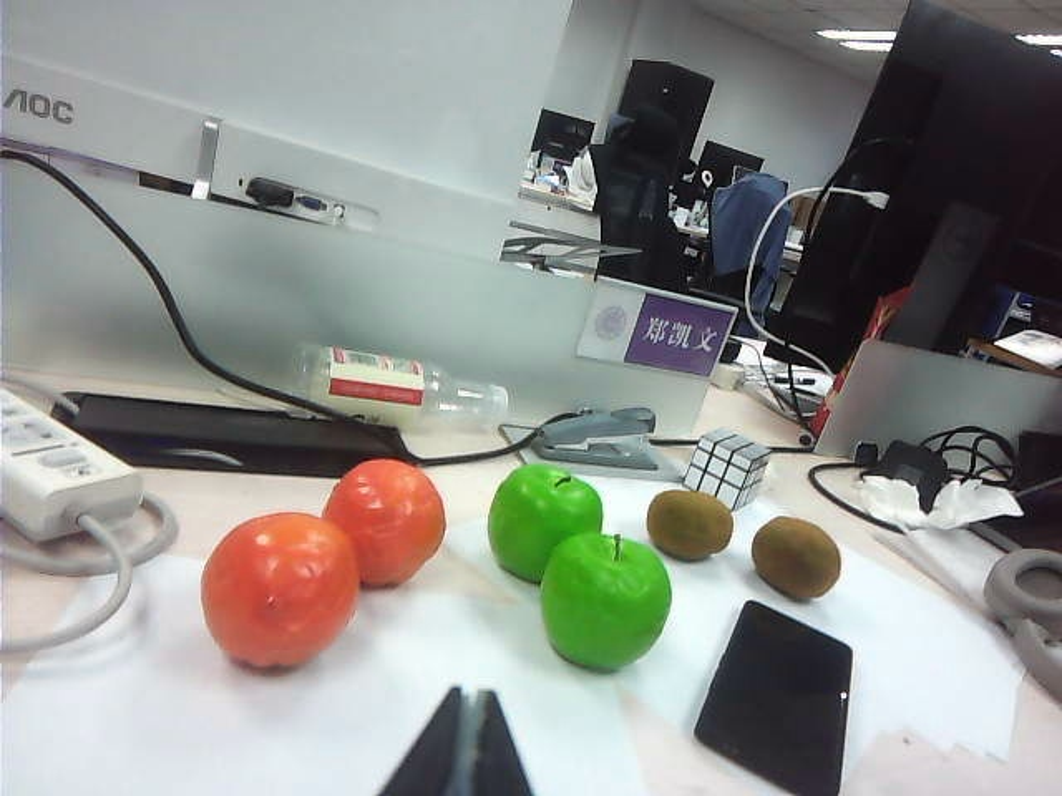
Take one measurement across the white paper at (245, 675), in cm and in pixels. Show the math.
Physical size ≈ 29.2 cm
Edges: (22, 675), (599, 675)
Size in the image = 599 - 22 = 577 px
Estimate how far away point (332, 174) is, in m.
0.77
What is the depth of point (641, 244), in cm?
228.5
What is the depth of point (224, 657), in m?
0.38
